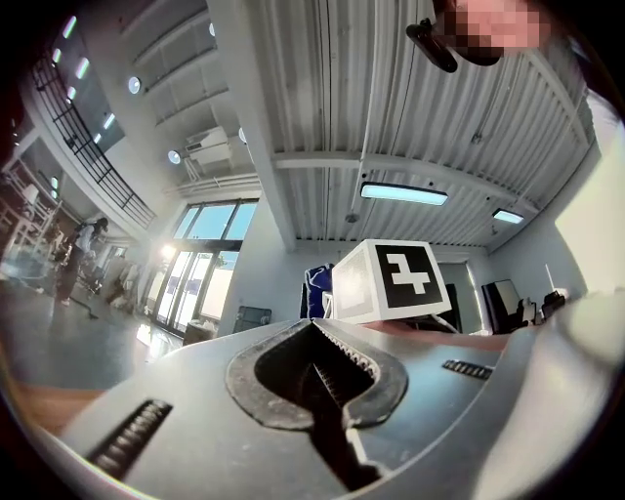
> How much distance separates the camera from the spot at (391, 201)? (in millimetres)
2169 millimetres
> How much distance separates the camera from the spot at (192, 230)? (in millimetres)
4444 millimetres
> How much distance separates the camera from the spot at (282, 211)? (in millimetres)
2190 millimetres
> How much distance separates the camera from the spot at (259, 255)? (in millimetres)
3271 millimetres
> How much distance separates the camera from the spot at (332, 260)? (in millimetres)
3142 millimetres
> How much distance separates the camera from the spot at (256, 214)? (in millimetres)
3930 millimetres
